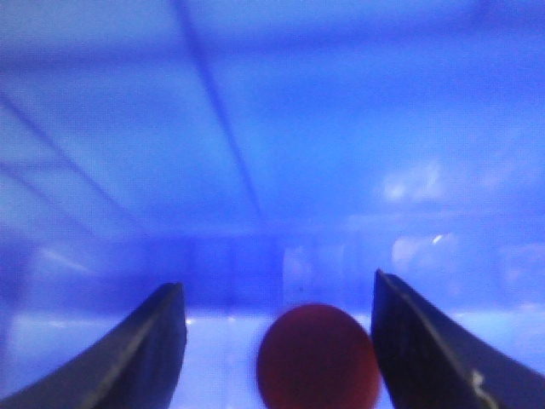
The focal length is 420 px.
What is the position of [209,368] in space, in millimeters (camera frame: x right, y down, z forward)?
(-28, 82, 199)

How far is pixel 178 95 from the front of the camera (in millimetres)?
130

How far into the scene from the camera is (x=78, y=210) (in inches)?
7.90

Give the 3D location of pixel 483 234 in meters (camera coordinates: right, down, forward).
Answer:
(0.106, 0.020, 0.211)

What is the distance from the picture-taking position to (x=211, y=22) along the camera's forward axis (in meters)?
0.106

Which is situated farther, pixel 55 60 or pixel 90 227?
pixel 90 227

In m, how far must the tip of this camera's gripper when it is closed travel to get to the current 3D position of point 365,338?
0.029

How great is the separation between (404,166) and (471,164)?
0.026 metres

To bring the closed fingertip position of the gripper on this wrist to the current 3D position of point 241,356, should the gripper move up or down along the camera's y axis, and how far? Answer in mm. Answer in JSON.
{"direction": "down", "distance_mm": 45}

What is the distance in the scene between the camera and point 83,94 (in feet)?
0.426

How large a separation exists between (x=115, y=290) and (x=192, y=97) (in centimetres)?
13.1

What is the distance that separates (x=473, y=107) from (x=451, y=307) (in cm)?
10.5

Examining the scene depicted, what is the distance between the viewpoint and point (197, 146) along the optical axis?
0.155 meters

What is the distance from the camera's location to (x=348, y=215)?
0.210 m

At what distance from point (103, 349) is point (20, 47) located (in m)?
0.084

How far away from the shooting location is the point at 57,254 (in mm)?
228

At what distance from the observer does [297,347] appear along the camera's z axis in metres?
0.127

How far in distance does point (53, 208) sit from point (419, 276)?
0.585 ft

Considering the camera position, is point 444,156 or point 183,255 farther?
point 183,255

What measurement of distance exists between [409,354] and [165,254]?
159 millimetres

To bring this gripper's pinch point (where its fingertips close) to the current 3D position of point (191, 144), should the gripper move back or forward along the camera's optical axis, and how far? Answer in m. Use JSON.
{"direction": "forward", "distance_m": 0.037}

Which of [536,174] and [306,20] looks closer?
[306,20]

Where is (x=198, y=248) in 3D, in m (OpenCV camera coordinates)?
(-0.038, 0.029, 0.224)

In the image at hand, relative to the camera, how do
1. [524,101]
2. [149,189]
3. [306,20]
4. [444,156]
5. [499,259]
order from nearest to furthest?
[306,20] < [524,101] < [444,156] < [149,189] < [499,259]

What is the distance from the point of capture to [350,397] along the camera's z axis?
119mm

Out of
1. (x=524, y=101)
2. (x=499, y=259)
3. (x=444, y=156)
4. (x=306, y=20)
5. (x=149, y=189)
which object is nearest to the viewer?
(x=306, y=20)

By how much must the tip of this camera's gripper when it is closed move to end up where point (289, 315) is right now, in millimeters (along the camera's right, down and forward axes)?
(3, 6, 15)
